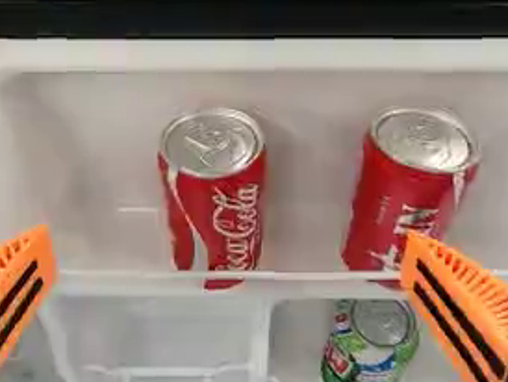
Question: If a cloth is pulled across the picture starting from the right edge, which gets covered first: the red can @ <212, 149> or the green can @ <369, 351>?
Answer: the green can

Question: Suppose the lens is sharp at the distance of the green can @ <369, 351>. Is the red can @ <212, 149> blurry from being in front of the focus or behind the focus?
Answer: in front of the focus

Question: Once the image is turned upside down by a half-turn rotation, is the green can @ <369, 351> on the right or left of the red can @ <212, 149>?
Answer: left

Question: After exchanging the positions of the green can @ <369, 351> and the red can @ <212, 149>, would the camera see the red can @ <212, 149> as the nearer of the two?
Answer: no

